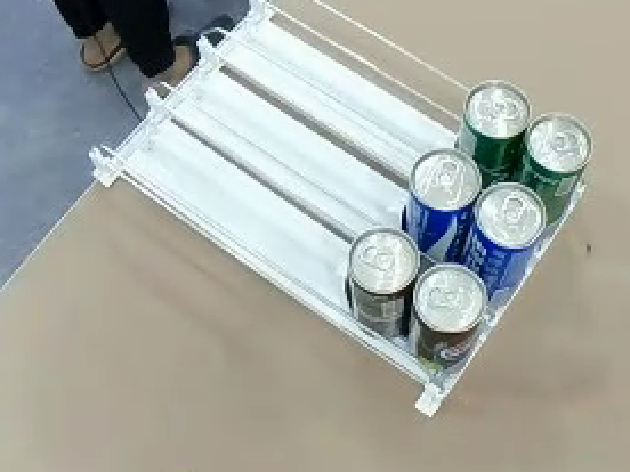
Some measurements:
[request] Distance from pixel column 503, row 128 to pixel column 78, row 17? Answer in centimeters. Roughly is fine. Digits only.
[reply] 135
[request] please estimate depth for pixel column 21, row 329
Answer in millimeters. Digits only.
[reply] 707
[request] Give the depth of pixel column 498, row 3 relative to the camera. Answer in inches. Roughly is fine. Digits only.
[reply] 32
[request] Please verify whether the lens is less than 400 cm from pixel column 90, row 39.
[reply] Yes
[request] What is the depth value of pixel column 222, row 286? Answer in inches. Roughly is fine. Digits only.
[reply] 28
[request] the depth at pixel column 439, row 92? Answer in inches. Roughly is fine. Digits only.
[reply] 31
